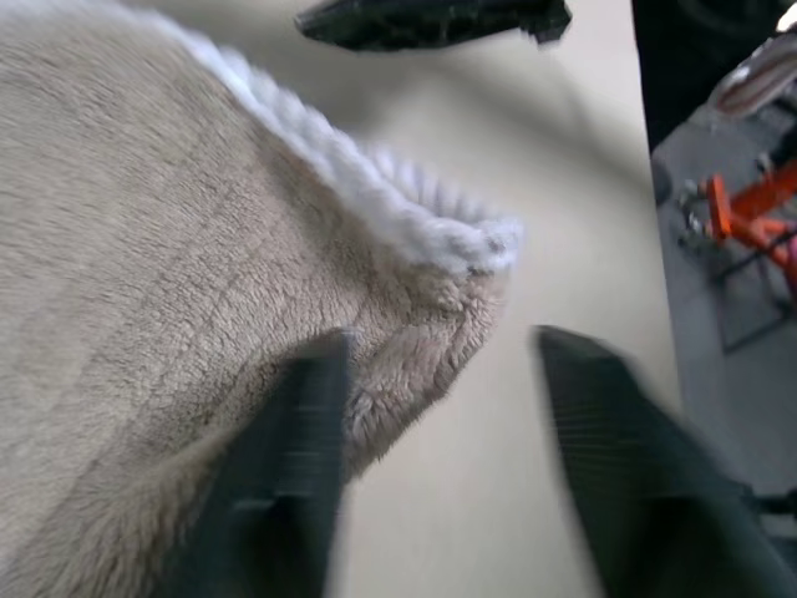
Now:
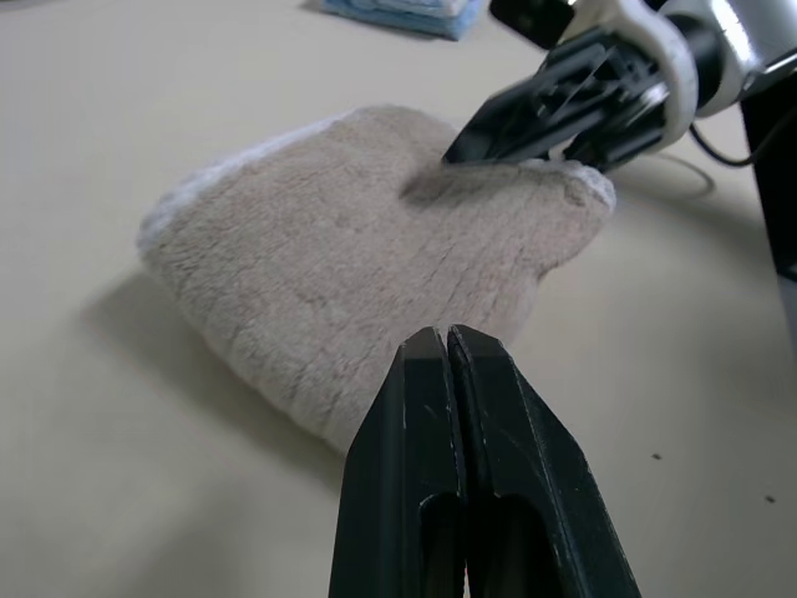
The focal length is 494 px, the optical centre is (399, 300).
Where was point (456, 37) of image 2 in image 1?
out of view
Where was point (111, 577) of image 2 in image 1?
out of view
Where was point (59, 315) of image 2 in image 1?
out of view
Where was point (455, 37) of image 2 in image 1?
out of view
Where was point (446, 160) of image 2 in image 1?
moved
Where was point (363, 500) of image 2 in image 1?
on the gripper
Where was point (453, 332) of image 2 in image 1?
on the gripper
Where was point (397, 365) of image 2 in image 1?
on the gripper
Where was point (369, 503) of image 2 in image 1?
on the gripper
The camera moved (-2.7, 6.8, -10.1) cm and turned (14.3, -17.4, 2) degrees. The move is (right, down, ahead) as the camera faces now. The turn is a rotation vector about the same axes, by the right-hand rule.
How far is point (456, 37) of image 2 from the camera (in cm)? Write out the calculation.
Same point in image 1: out of view, so can't triangulate
Estimated depth ~ 48.8 cm
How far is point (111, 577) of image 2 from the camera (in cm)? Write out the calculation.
Same point in image 1: out of view, so can't triangulate
Estimated depth ~ 12.0 cm
